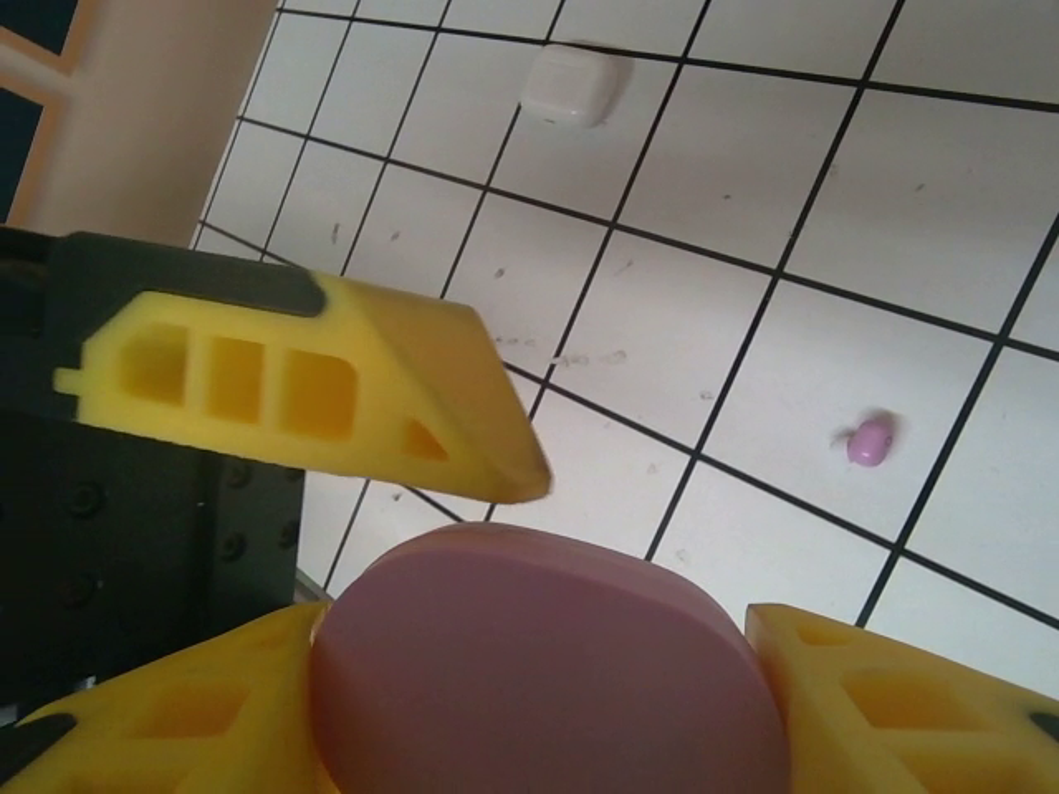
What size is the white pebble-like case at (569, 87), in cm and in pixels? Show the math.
Physical span ~ 4.4 cm
Edge pixels: (562, 123), (577, 50)
Span in pixels = sqrt((577 - 562)**2 + (123 - 50)**2) = 75 px
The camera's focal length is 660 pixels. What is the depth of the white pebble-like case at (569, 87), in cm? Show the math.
Depth = focal length * physical span / span in pixels = 660 * 4.4 / 75 = 38.7 cm
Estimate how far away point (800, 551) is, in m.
0.307
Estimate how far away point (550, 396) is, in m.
0.386
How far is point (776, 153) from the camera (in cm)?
33.6
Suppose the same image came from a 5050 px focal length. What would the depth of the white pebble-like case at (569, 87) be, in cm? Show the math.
Depth = focal length * physical span / span in pixels = 5050 * 4.4 / 75 = 296.3 cm
